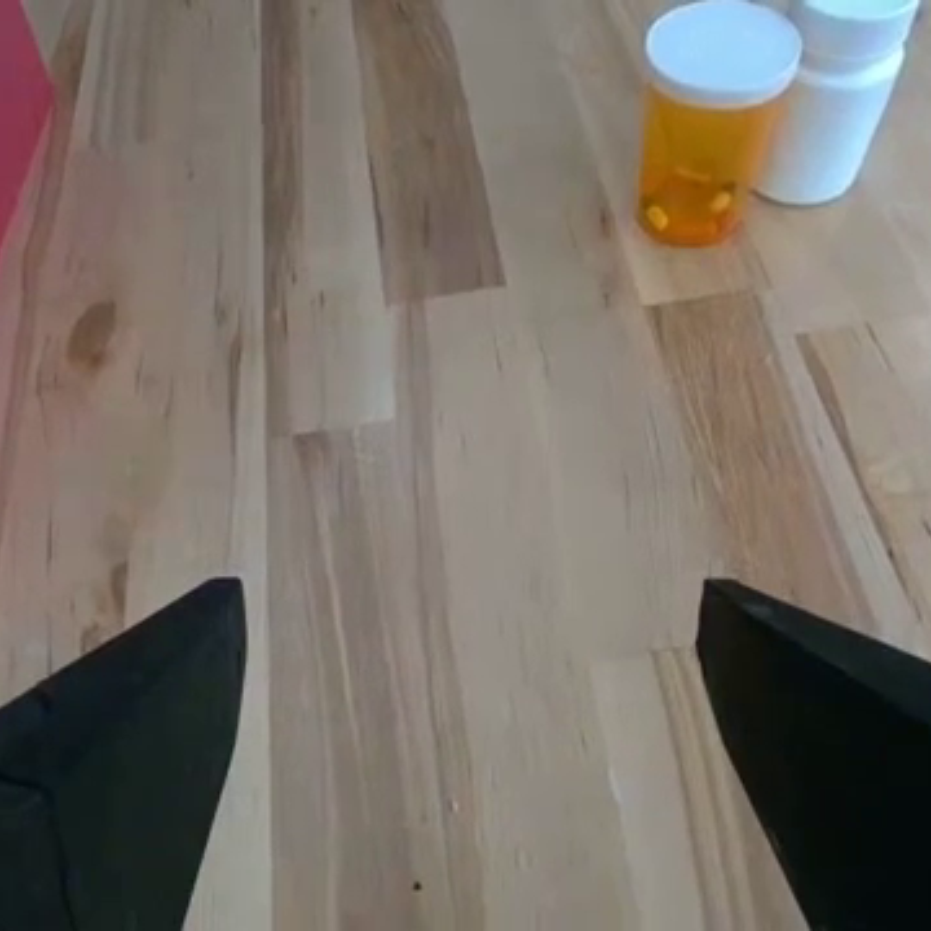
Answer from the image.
- Before grasping the pill bottle @ (720,47), should you move the gripper right?
- Yes
- Which vertical adjustment, up or down in the camera picture, aims the jaws straight at the pill bottle @ (720,47)?
- Up, toward the pill bottle @ (720,47).
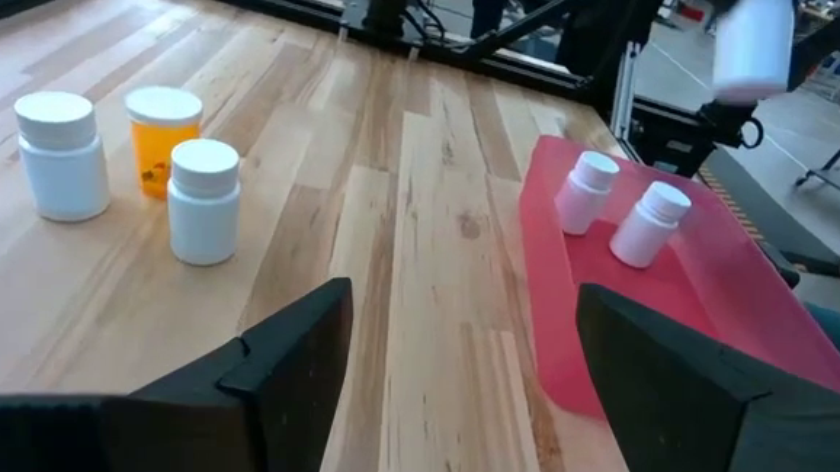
- Before grasping the wide white cap @ (204,157), should you move the gripper right?
- No
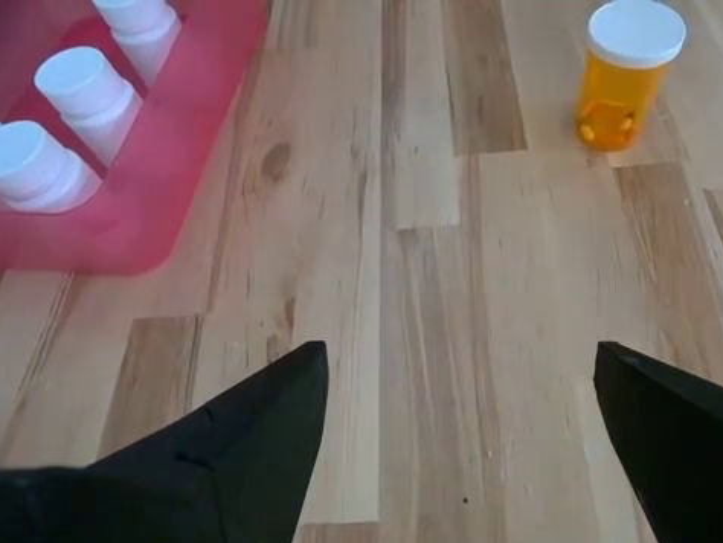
- Before grasping the white cap @ (638,29), should you move the gripper right?
- Yes
